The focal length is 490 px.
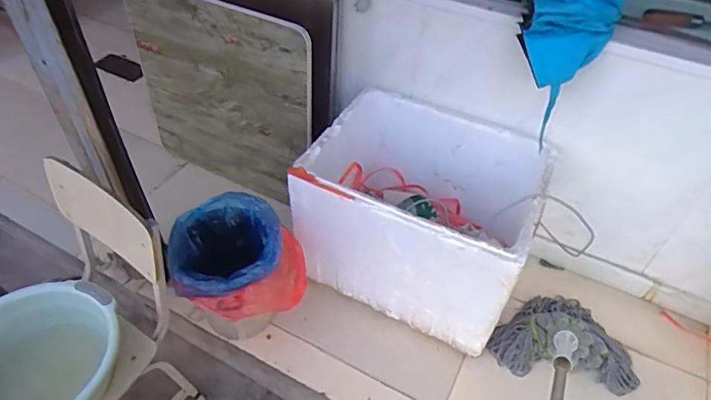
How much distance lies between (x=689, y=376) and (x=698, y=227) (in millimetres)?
411

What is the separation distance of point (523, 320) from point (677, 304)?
49.2cm

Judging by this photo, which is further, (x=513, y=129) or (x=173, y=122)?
(x=173, y=122)

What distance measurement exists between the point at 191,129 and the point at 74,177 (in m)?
0.704

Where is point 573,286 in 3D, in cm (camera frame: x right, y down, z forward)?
(68.0, 27.0, 153.8)

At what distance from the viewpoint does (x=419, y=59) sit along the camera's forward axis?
55.54 inches

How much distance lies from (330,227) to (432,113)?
1.459 feet

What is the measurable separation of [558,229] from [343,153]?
693 mm

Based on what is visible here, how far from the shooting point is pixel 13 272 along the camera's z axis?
1788 mm

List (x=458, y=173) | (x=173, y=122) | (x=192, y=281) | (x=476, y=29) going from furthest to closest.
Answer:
(x=173, y=122), (x=458, y=173), (x=476, y=29), (x=192, y=281)

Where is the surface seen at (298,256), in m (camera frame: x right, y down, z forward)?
(-0.158, 0.158, 1.372)

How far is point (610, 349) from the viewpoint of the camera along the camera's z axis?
4.307 feet

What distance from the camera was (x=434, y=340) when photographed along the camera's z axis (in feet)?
4.490

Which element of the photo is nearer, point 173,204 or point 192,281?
point 192,281

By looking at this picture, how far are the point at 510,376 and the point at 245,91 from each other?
3.660 feet

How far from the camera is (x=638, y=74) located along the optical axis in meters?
1.144

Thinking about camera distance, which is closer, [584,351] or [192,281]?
[192,281]

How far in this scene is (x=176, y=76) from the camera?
161.3 cm

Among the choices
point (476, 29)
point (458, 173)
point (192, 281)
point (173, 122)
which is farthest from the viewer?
point (173, 122)

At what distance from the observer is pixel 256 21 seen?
130.1 cm

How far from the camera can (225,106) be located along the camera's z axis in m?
1.551

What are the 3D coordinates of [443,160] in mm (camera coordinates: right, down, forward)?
(266, -118, 1492)

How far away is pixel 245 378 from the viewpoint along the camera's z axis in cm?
150.4
